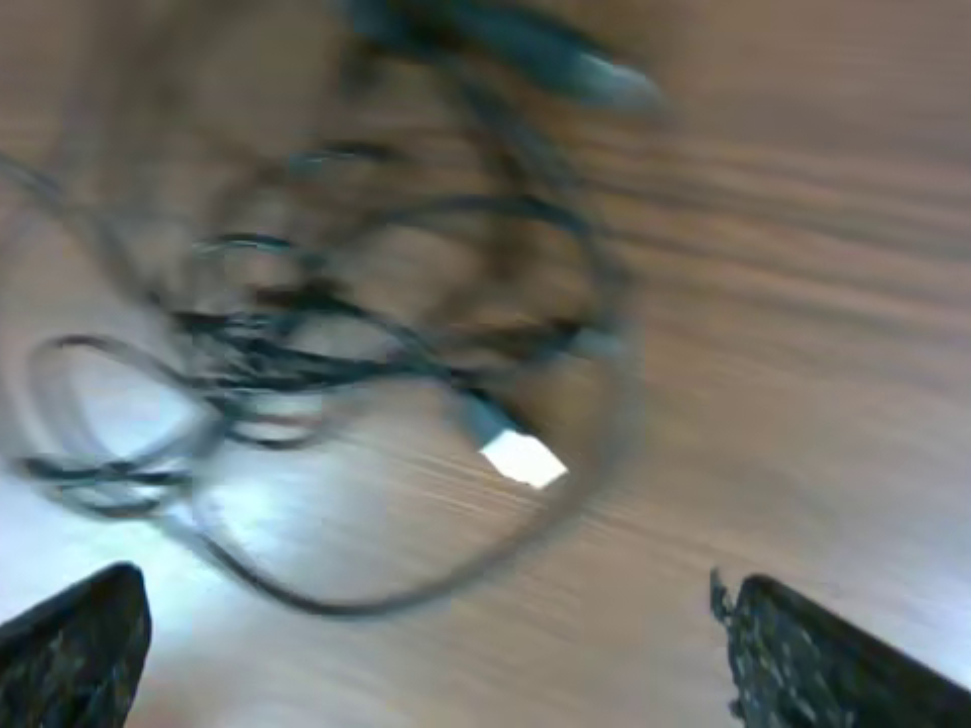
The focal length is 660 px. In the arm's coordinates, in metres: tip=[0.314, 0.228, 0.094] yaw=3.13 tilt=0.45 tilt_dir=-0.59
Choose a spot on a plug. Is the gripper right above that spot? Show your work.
Plug: at (524, 462)
Going straight down, the gripper lands at: (583, 420)
Gap right in the image ≈ -0.018 m
Gap up in the image ≈ -0.015 m
Image right, in the arm's axes = (cos(yaw), sin(yaw)) = (cos(3.13), sin(3.13)) = (-1.000, 0.012)
Image up, in the arm's axes = (-sin(yaw), cos(yaw)) = (-0.012, -1.000)
Move = gap right × image right + gap up × image up = -0.018 × (-1.000, 0.012) + (-0.015) × (-0.012, -1.000) = (0.018, 0.015) m
New position = tip + move = (0.314, 0.228) + (0.018, 0.015) = (0.332, 0.243) m
Length of the move = √(0.018² + 0.015²) = 0.023 m
Lined up (within 0.02 m)? 0.023 ≥ 0.02, so no
